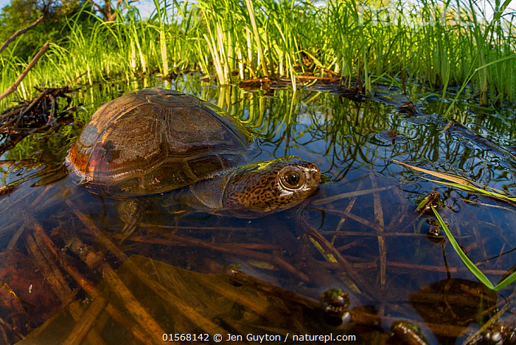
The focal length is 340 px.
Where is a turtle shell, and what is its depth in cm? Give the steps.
Position in the image: (155, 143)
Edge pixels: (67, 156), (250, 133)
Apparent span = √((250 - 67)² + (156 - 133)²) = 184 px
Actual span ≈ 15.0 cm
Distance from the camera = focal length × actual span / apparent span = 340 × 15.0 / 184 = 27.7 cm
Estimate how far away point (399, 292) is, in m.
0.160
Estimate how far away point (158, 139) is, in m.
0.270
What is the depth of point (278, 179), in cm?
23.3
